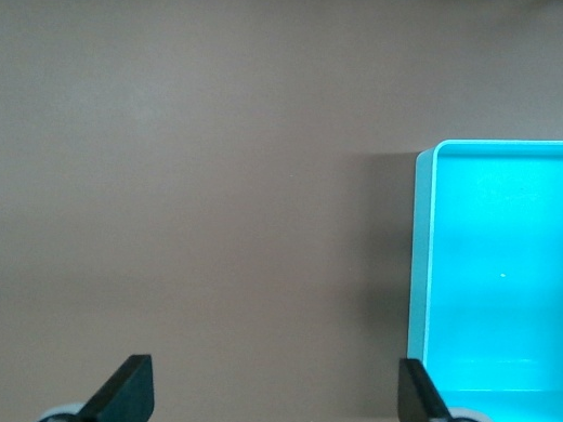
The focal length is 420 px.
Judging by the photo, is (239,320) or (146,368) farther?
(239,320)

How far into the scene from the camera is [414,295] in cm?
48.1

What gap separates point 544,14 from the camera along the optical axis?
45.9cm

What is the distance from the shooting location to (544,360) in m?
0.506

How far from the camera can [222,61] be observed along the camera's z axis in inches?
19.26

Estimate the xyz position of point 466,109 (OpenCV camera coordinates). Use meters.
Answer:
(0.216, -0.119, 0.477)

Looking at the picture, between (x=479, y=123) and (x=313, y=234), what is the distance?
0.771ft

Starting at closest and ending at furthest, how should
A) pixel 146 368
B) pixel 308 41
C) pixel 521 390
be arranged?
pixel 146 368, pixel 308 41, pixel 521 390

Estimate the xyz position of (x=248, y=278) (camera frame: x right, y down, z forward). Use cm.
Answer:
(-4.0, 8.3, 51.9)

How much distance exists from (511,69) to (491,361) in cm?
35.8

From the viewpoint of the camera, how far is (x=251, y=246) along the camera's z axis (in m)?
0.513

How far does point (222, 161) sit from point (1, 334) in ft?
1.184

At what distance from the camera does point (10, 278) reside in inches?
21.20

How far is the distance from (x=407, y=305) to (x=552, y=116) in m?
0.283

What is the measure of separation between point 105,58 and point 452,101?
1.331ft

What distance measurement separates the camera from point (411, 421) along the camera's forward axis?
0.409ft

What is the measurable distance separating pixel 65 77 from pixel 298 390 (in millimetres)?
474

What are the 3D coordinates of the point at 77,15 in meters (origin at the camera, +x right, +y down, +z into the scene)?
(-0.233, -0.224, 0.494)

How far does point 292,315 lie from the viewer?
52.1cm

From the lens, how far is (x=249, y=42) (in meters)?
0.485

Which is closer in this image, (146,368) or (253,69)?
(146,368)

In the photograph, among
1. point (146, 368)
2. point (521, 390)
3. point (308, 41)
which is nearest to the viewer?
point (146, 368)
